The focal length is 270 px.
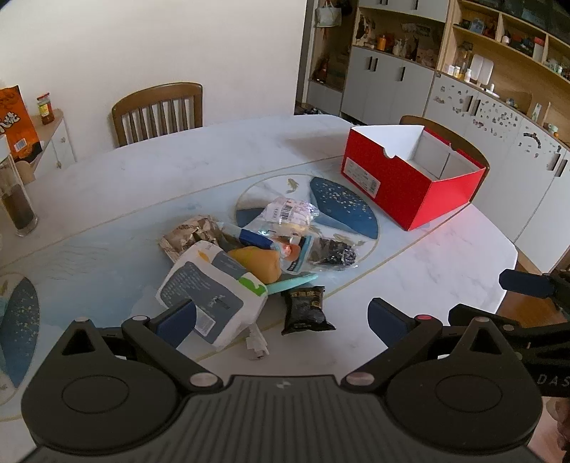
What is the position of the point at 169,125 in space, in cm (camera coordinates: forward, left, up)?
(119.8, 58.6, 58.2)

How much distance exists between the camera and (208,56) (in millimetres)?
1090

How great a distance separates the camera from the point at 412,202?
419 mm

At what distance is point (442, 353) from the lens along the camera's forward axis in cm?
8.1

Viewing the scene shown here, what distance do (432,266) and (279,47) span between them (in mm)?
1492

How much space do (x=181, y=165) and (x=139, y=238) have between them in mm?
229

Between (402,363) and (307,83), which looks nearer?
(402,363)

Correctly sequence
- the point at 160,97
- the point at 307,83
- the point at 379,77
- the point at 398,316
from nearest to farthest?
the point at 398,316 → the point at 160,97 → the point at 379,77 → the point at 307,83

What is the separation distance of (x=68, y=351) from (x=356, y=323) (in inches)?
12.24

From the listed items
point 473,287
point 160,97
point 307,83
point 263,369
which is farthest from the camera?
point 307,83

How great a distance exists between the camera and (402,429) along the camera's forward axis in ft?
0.13

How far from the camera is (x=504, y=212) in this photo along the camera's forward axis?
153.9 centimetres

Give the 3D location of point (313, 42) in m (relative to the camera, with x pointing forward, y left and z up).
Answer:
(2.297, -0.328, 2.106)

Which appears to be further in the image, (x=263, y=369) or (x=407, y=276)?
(x=407, y=276)

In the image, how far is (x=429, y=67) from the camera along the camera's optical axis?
1582mm

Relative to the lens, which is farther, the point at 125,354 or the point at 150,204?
the point at 150,204

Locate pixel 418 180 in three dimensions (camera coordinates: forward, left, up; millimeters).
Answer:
(395, -223, 96)

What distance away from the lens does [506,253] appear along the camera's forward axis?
0.44m

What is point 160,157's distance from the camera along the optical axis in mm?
570

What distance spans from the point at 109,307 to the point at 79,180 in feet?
1.30

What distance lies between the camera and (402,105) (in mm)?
1929

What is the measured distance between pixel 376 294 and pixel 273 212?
0.611 ft

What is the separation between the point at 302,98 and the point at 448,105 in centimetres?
170.3
